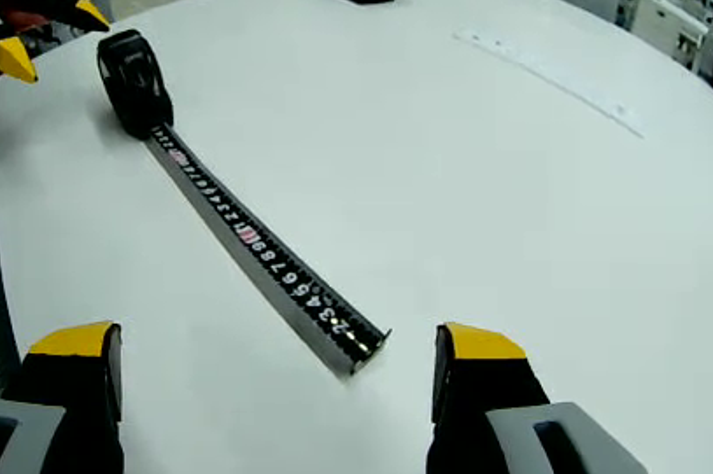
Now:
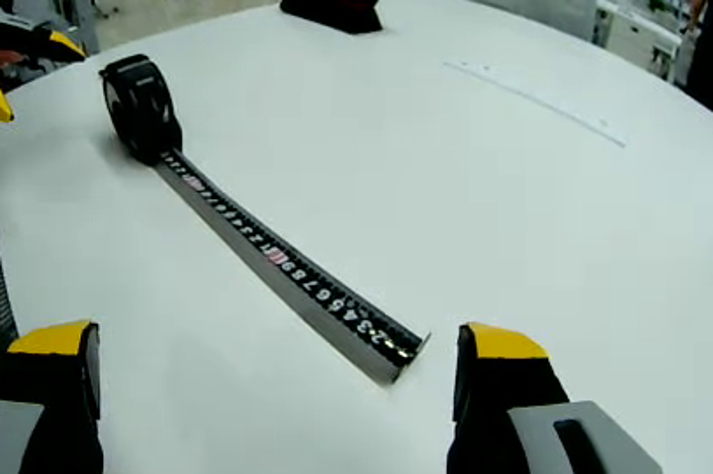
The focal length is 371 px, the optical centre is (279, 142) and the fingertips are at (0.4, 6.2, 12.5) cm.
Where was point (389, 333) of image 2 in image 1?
[351, 323]
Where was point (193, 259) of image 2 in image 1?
[171, 235]
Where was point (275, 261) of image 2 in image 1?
[246, 241]
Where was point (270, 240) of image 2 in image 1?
[245, 218]
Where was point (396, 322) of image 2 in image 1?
[359, 314]
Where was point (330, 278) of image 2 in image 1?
[298, 262]
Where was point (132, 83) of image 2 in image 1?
[121, 59]
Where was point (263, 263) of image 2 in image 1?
[234, 242]
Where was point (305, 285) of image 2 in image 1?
[273, 268]
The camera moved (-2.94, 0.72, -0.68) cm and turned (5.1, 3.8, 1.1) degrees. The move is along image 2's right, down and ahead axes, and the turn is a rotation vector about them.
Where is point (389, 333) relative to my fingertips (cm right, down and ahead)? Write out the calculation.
Same point in image 1: (351, 323)
Lens distortion: too large to triangulate
Depth by eye: about 16.6 cm
Right of the camera: about 5.7 cm
Down from the camera: about 9.8 cm
Offset = (right, down, depth) - fingertips = (5.7, 9.8, 16.6) - (0.4, 6.2, 12.5) = (5.3, 3.6, 4.1) cm
Would the fingertips close on that exact spot? no
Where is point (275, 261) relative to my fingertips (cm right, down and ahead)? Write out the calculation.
Same point in image 1: (246, 241)
Lens distortion: small
Corrected for the turn = (246, 241) rotated by (-5.1, -3.8, -1.1) degrees = (222, 279)
Shift in x = 222 - 275 = -53 px
Pixels from centre = 222 - 279 = -57 px
Depth = (focal length * move right - pixels from centre * move ahead) / shift = (371 * (-2.94) - (-57) * (-0.68)) / (-53) = (-1090.74 - 38.76) / (-53) = -1129.5 / (-53) = 21.3 cm
Right of the camera: about -0.2 cm
Down from the camera: about 7.1 cm
Offset = (right, down, depth) - fingertips = (-0.2, 7.1, 21.3) - (0.4, 6.2, 12.5) = (-0.6, 0.9, 8.8) cm
Would the fingertips close on that exact spot? no
